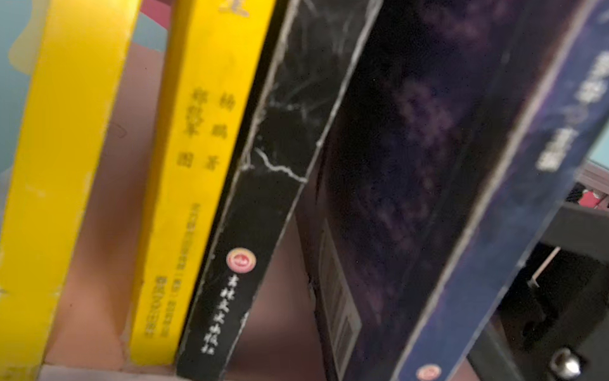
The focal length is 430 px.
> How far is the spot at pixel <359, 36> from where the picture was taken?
Approximately 7.0 centimeters
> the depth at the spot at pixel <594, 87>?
Approximately 6.2 centimeters
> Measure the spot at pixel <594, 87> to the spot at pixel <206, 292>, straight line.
Approximately 7.8 centimeters
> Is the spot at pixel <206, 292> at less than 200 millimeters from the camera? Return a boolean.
True
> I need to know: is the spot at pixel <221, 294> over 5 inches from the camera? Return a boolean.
False
